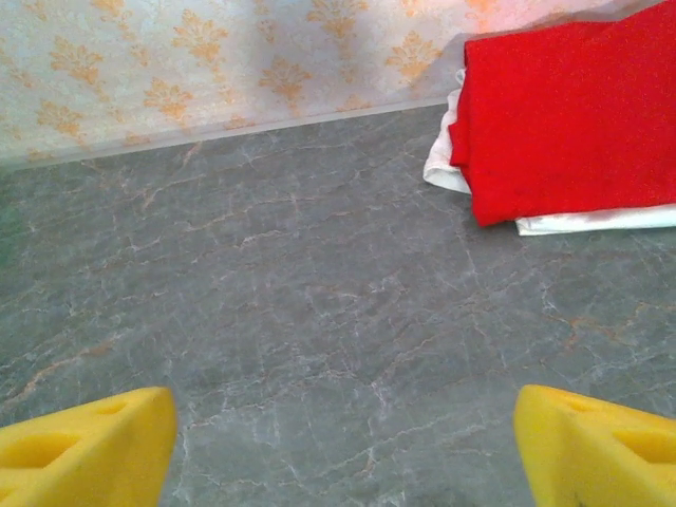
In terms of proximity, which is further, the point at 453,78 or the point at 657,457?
the point at 453,78

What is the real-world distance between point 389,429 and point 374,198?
205 millimetres

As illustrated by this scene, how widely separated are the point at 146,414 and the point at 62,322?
1.215 feet

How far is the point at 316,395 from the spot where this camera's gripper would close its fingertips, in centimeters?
22.1

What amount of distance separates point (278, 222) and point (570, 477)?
34.7 centimetres

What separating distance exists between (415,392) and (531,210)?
16.3 centimetres

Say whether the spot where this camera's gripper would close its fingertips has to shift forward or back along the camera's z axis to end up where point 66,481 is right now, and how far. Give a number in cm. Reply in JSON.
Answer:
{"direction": "back", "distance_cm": 3.4}

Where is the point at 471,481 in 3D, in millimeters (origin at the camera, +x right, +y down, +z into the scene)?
(81, 145, 256)

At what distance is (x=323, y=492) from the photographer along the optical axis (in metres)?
0.267

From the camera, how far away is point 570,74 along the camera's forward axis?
0.354 meters

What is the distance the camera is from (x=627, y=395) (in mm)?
266

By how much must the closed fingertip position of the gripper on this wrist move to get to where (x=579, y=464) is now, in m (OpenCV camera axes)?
(0.040, 0.001, -0.024)

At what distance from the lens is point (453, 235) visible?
355 mm

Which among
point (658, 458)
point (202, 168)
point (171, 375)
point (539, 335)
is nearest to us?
point (658, 458)

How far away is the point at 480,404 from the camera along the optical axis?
0.279 metres

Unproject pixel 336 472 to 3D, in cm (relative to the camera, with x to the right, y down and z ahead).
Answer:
(-0.4, 14.8, 27.2)

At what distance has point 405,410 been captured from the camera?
28.6cm

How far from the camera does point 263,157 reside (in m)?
0.449

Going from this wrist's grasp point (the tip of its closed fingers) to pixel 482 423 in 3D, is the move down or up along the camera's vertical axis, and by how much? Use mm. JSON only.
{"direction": "down", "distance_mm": 80}

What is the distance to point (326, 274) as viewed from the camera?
356 mm

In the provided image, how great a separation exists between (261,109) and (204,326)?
0.272 meters

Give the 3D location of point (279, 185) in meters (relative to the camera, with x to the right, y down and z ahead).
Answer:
(-0.064, -0.066, 0.423)

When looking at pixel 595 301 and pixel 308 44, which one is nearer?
pixel 595 301

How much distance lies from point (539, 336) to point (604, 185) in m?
0.123

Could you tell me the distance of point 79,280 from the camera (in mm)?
402

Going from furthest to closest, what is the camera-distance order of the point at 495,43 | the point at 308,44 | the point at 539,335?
the point at 308,44 → the point at 495,43 → the point at 539,335

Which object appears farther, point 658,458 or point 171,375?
point 171,375
